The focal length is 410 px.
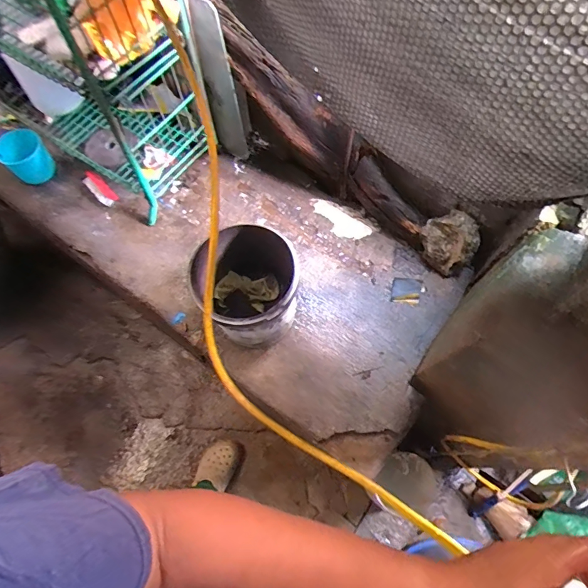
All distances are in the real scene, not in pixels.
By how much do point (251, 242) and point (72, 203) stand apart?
0.703 m

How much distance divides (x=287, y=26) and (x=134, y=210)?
735mm

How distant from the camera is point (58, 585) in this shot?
0.819 feet

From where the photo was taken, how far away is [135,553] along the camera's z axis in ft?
1.034

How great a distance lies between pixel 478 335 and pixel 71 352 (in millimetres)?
1522

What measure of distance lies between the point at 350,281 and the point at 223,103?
0.562 metres

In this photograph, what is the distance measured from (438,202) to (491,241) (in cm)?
16.1

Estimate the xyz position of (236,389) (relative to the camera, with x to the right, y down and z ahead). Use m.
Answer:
(-0.114, 0.188, 0.811)

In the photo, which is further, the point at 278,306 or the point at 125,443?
the point at 125,443

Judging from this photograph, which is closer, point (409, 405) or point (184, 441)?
point (409, 405)

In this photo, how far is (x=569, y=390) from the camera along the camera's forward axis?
684mm

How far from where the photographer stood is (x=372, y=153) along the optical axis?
102.1 cm

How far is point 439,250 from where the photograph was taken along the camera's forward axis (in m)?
1.036

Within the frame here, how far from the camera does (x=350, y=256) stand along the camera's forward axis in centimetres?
112.6

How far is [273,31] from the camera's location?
0.733m

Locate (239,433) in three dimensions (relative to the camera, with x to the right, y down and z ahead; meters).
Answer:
(-0.195, 0.496, 1.470)

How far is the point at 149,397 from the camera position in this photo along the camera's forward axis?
60.23 inches

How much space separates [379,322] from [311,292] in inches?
7.44

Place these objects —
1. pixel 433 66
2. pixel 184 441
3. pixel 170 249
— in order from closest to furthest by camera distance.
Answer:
pixel 433 66 < pixel 170 249 < pixel 184 441

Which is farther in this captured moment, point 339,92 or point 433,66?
point 339,92

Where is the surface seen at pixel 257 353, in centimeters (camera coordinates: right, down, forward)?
(-9.0, 15.0, 103.6)

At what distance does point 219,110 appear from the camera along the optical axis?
107.2 cm

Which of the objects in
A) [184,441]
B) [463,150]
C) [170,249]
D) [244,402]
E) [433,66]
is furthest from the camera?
[184,441]
